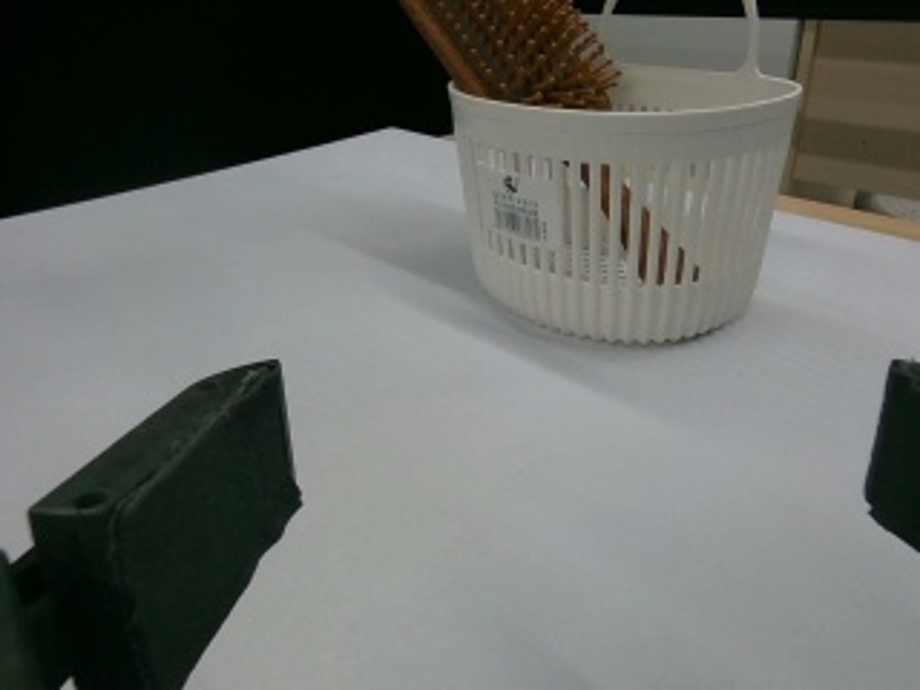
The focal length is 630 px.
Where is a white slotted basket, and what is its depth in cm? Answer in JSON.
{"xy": [622, 194], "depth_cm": 24.0}
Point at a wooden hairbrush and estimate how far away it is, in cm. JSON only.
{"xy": [521, 53], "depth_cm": 30.3}
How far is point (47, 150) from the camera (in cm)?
76.1
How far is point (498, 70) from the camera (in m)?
0.30
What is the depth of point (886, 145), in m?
1.28
